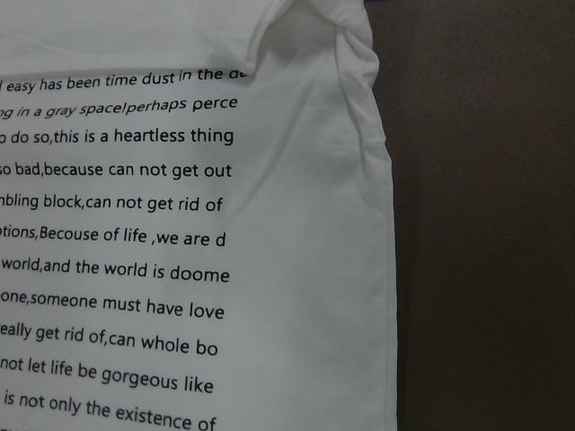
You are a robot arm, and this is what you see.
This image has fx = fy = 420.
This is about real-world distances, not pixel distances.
The point at (119, 147) to the point at (455, 75), how far? A rough figure will do. Use a full sentence.
Answer:
Measured in 3D, the distance from the point at (119, 147) to the point at (455, 75) is 221mm.
The point at (495, 225) to the point at (70, 48), how far? A rough figure will do. Use a full sentence.
Answer:
Measured in 3D, the distance from the point at (495, 225) to the point at (70, 48) is 310mm.
The point at (329, 118) to the point at (399, 344), how far? A rough figure will do. Use a full sentence.
Answer:
Measured in 3D, the distance from the point at (329, 118) to the point at (399, 344) is 140mm.
Please identify which of the point at (455, 75) and the point at (70, 48) is nearest the camera. Use a full sentence.
Answer:
Between the point at (455, 75) and the point at (70, 48), the lens is nearest to the point at (455, 75).
